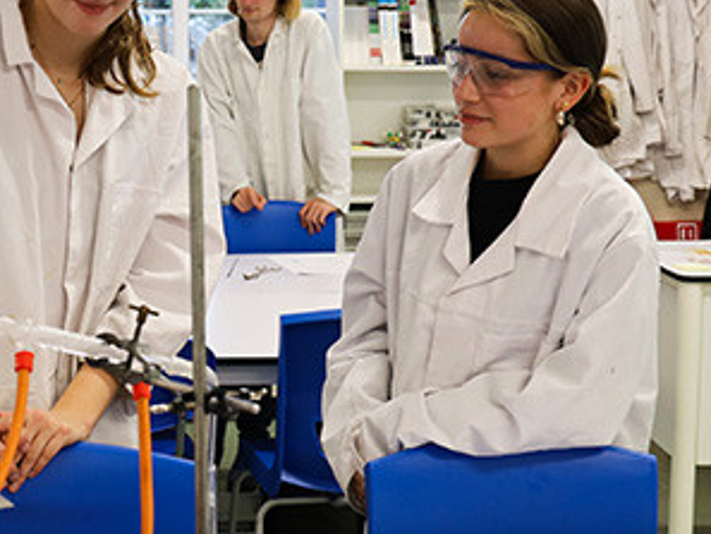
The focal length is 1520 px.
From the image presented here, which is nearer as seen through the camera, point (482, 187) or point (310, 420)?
point (482, 187)

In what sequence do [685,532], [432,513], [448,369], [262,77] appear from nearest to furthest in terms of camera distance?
[432,513] → [448,369] → [685,532] → [262,77]

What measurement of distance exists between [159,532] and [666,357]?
2201mm

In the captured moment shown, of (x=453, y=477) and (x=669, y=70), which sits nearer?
(x=453, y=477)

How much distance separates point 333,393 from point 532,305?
35 cm

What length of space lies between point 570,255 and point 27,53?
2.68ft

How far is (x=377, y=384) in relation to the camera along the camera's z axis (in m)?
2.35

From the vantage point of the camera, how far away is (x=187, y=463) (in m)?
1.82

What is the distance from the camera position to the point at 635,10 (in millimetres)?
6202

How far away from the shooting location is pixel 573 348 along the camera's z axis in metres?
2.14

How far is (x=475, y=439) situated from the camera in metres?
2.00

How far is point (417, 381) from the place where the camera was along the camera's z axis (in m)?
2.29

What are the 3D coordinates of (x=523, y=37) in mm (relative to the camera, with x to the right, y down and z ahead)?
(243, -335, 2236)

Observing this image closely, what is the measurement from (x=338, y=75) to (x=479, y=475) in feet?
10.6

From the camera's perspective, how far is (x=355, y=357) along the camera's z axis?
2378 mm

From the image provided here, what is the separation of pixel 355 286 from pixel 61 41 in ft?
2.14

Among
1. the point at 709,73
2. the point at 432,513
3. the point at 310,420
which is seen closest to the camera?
the point at 432,513

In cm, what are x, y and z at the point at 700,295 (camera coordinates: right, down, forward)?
(81, 7, 364)

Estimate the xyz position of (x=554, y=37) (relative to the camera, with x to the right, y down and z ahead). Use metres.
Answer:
(0.29, -0.34, 2.25)

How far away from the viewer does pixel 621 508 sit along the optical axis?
6.27ft

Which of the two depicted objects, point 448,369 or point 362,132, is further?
point 362,132

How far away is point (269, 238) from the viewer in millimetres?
4419

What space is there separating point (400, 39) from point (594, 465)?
14.6 feet
